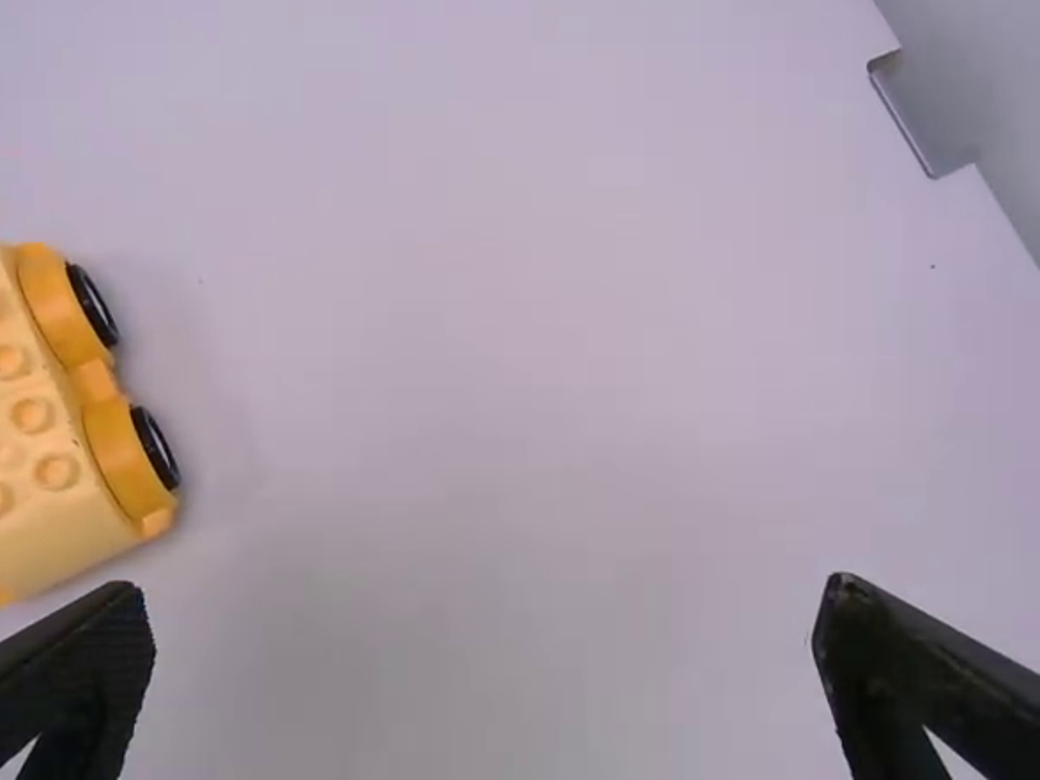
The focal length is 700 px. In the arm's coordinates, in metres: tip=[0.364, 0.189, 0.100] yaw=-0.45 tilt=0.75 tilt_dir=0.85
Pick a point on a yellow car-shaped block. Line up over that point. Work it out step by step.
Yellow car-shaped block: at (52, 474)
Where the gripper would land: (379, 580)
Error right in the image ~ -0.088 m
Error up in the image ~ 0.028 m
Image right, in the arm's axes = (cos(yaw), sin(yaw)) = (cos(-0.45), sin(-0.45)) = (0.900, -0.435)
Image up, in the arm's axes = (-sin(yaw), cos(yaw)) = (0.435, 0.900)
Move = error right * image right + error up * image up = -0.088 * (0.900, -0.435) + 0.028 * (0.435, 0.900) = (-0.067, 0.063) m
Target = tip + move = (0.364, 0.189) + (-0.067, 0.063) = (0.297, 0.252) m
Length of the move = sqrt((-0.067)**2 + 0.063**2) = 0.092 m
Lined up to begin with (within 0.02 m)? 0.092 >= 0.02, so no
